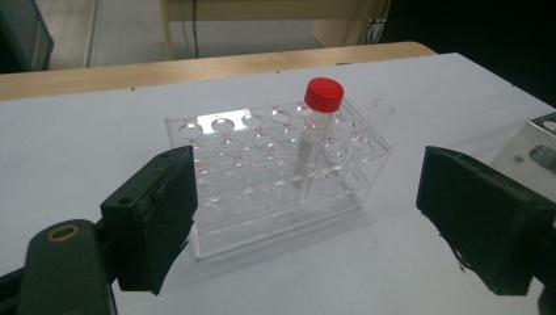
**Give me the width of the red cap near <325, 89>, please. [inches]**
0.8

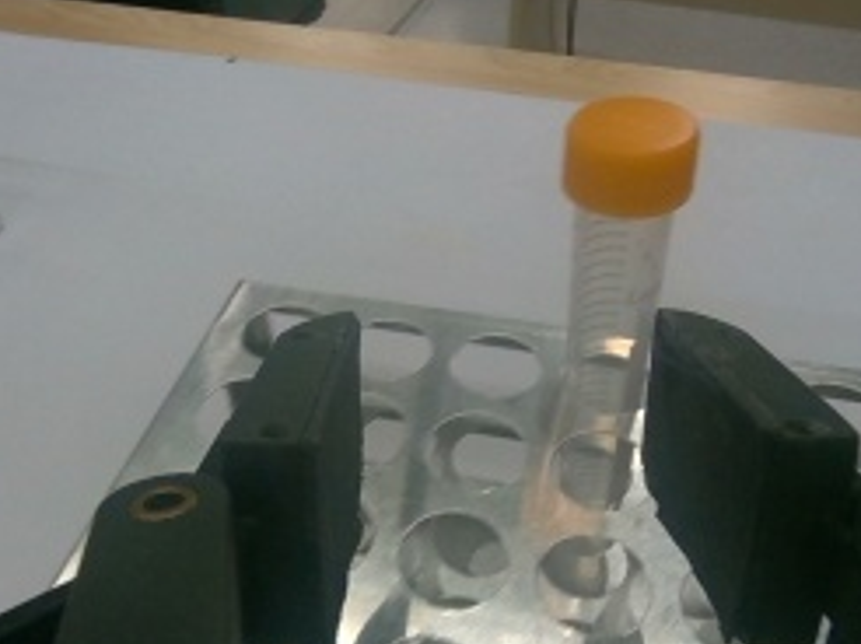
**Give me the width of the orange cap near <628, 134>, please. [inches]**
0.8

